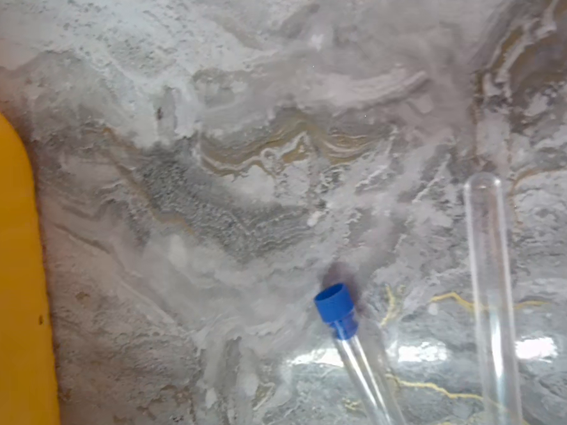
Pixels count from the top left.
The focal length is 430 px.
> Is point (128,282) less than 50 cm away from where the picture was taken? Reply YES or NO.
YES
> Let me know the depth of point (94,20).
20.4 cm
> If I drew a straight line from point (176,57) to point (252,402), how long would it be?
16.0 cm
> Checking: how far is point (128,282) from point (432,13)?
18.6 cm
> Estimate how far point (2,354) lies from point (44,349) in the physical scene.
2.9 cm
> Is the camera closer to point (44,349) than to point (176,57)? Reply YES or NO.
NO
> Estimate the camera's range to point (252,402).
22.2 cm
